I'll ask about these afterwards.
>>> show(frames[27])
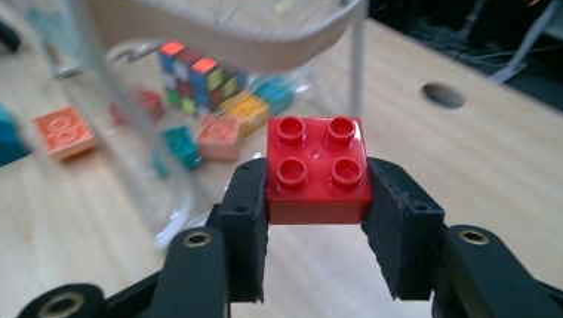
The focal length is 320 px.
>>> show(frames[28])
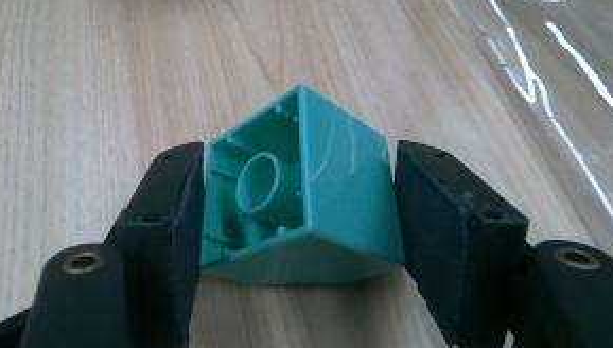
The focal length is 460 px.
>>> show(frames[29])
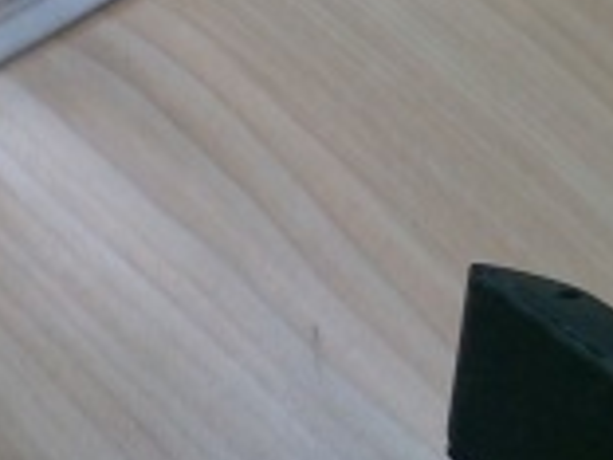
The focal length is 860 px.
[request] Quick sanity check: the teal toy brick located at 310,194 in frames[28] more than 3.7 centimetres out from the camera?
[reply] Yep.
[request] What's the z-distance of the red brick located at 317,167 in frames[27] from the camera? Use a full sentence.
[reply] Relative to the camera, the red brick located at 317,167 in frames[27] sits at a depth of 10 centimetres.
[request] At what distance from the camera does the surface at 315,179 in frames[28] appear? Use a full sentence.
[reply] The surface at 315,179 in frames[28] sits 8 centimetres from the camera.
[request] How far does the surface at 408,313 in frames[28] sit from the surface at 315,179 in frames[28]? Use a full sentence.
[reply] The surface at 315,179 in frames[28] and the surface at 408,313 in frames[28] sit about 5 centimetres from each other.
